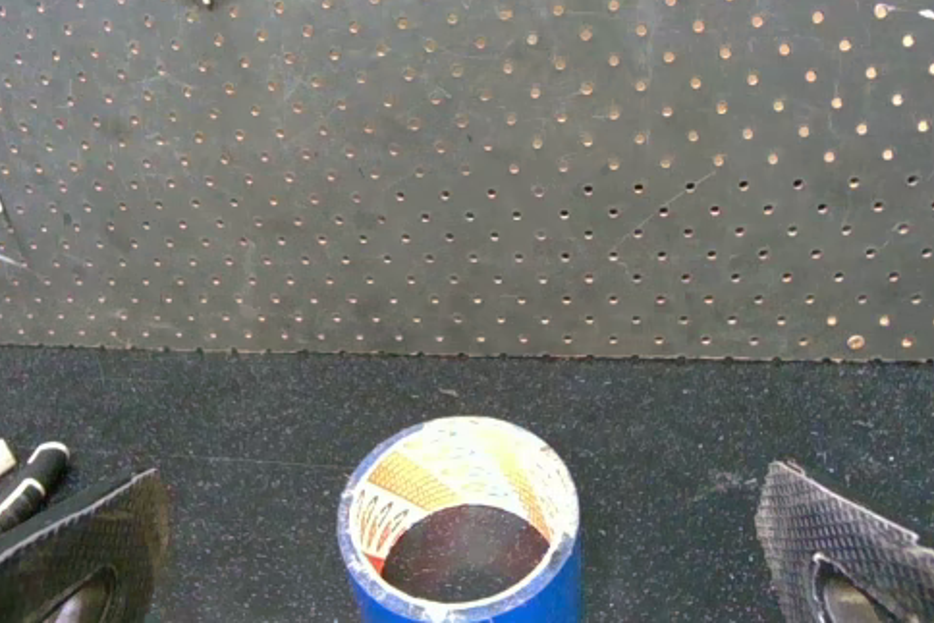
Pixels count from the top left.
* **gripper tip distance to the tape roll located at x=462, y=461 (centimeters):** 18
* **fingertip-to-pegboard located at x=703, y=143 lateral offset (centimeters; use signs: + is right):** 11
* **gripper advance needed to reach the pegboard (centimeters):** 23
